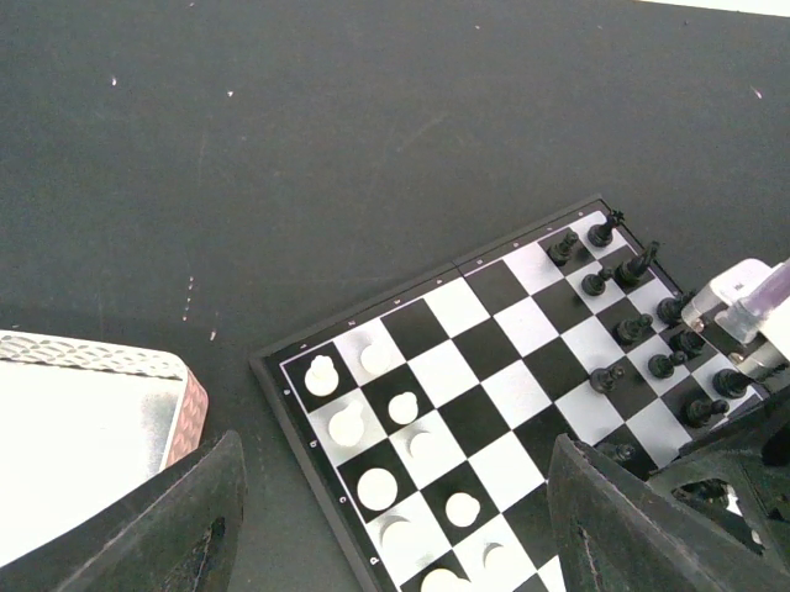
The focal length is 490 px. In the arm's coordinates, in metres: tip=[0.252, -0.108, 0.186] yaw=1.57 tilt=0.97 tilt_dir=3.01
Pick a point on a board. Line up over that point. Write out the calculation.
Board: at (498, 338)
Going straight down, the gripper lands at: (342, 525)
Offset right in the image ~ 0.088 m
Offset up in the image ~ 0.106 m
Image right, in the arm's axes = (cos(yaw), sin(yaw)) = (cos(1.57), sin(1.57)) = (0.001, 1.000)
Image up, in the arm's axes = (-sin(yaw), cos(yaw)) = (-1.000, 0.001)
Move = offset right * image right + offset up * image up = 0.088 * (0.001, 1.000) + 0.106 * (-1.000, 0.001) = (-0.106, 0.088) m
Goal = tip + move = (0.252, -0.108) + (-0.106, 0.088) = (0.146, -0.020) m
Length of the move = sqrt((-0.106)**2 + 0.088**2) = 0.138 m
Already lined up (within 0.02 m)? 0.138 >= 0.02, so no
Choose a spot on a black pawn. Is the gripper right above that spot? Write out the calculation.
Black pawn: at (630, 271)
Going straight down, the gripper lands at: (342, 525)
Offset right in the image ~ 0.184 m
Offset up in the image ~ 0.159 m
Image right, in the arm's axes = (cos(yaw), sin(yaw)) = (cos(1.57), sin(1.57)) = (0.001, 1.000)
Image up, in the arm's axes = (-sin(yaw), cos(yaw)) = (-1.000, 0.001)
Move = offset right * image right + offset up * image up = 0.184 * (0.001, 1.000) + 0.159 * (-1.000, 0.001) = (-0.159, 0.184) m
Goal = tip + move = (0.252, -0.108) + (-0.159, 0.184) = (0.093, 0.076) m
Length of the move = sqrt((-0.159)**2 + 0.184**2) = 0.243 m
Lined up (within 0.02 m)? 0.243 >= 0.02, so no
